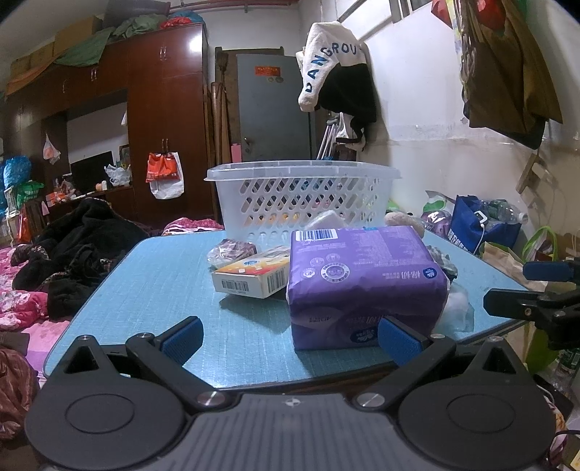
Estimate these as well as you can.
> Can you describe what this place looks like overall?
It is a cluttered room with a blue-topped table holding a large white basket, a purple wrapped pack and some smaller packages. Dark wooden cupboards stand at the back, clothes hang on the wall, and bags and fabric are piled around the sides. Black gripper parts with blue pads fill the bottom of the view.
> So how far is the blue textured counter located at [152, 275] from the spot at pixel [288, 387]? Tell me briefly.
approx 10.3 inches
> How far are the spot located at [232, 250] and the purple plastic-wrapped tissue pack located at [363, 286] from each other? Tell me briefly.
8.0 inches
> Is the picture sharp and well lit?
Yes, sharp and brightly lit
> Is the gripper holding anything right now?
No, its jaws look open and empty, with nothing clearly held between them.
